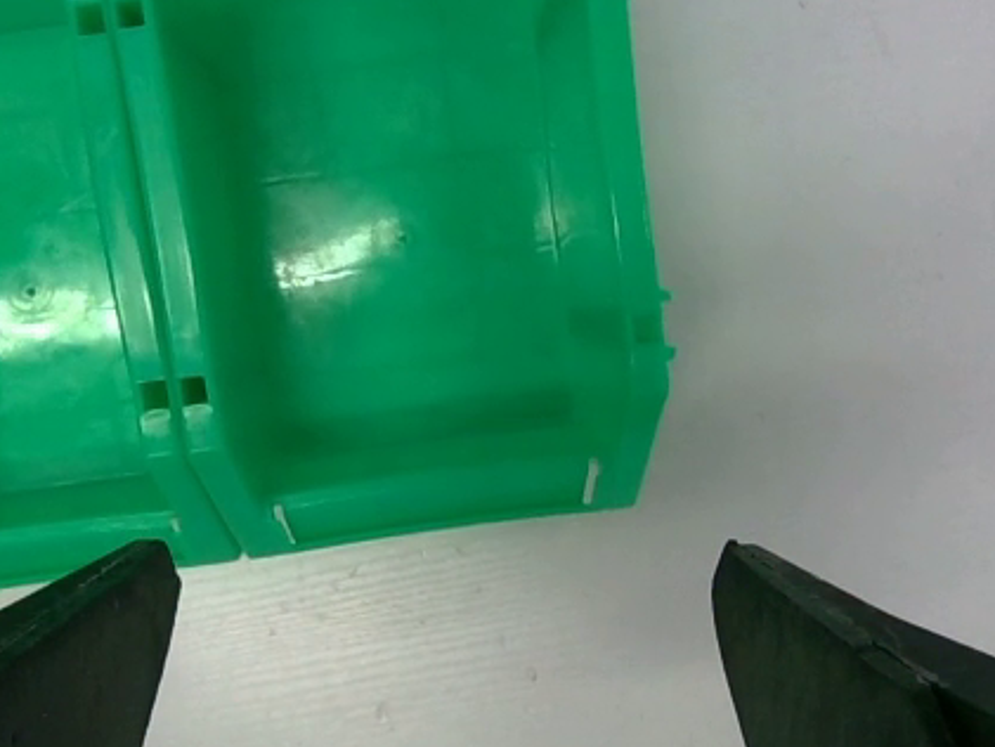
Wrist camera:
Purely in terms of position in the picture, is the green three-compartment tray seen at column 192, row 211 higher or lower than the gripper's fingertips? In the picture, the green three-compartment tray seen at column 192, row 211 appears higher than the gripper's fingertips.
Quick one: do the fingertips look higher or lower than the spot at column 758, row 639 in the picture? The fingertips are higher in the picture.
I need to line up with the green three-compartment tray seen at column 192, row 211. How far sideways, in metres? 0.060 m left, approximately.
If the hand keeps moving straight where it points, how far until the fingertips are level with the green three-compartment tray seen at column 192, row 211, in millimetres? Around 104 mm to go.
